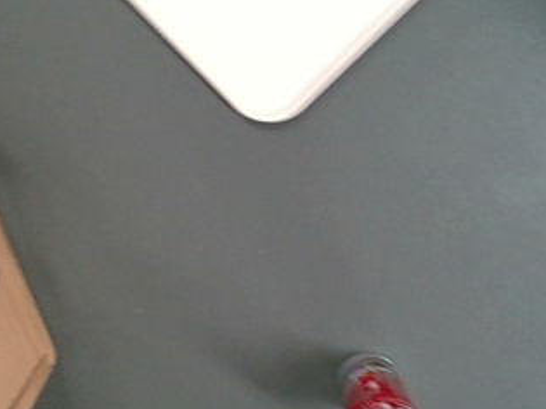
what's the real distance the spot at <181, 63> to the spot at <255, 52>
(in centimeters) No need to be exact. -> Around 6 cm.
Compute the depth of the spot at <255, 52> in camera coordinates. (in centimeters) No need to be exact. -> Around 51 cm.
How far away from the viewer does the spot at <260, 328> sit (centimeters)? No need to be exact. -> Around 56 cm.
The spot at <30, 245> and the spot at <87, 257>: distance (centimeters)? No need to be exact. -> Around 5 cm.
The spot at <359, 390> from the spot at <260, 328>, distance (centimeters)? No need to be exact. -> Around 9 cm.
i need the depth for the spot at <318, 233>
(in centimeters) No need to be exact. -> Around 55 cm.
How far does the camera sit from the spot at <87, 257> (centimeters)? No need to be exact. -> Around 54 cm.
